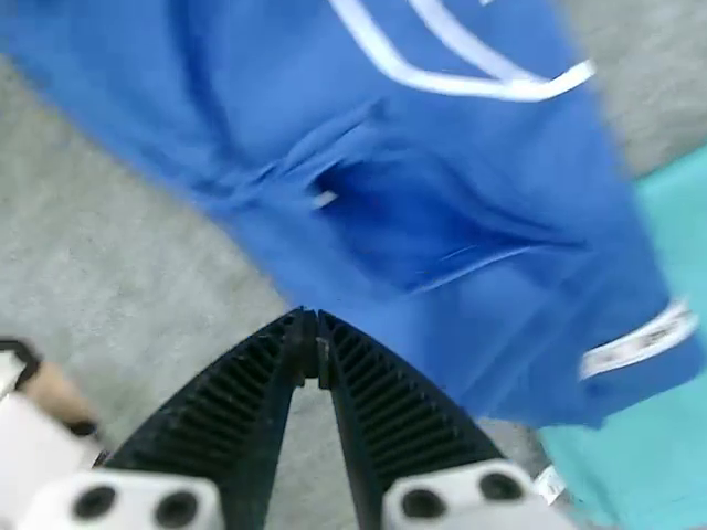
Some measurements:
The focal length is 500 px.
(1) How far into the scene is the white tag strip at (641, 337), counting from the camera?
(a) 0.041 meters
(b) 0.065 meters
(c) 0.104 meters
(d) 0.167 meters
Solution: d
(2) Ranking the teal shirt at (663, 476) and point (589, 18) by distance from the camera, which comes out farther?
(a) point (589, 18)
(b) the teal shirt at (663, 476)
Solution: b
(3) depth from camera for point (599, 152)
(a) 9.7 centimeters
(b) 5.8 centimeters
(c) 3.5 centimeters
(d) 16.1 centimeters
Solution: d
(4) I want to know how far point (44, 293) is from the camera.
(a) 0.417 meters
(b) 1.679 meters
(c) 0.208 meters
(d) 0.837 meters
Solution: c
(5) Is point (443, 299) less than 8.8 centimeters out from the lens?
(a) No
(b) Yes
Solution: a
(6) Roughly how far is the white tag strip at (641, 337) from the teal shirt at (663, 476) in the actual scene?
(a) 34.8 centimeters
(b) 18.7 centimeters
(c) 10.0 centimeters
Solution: c
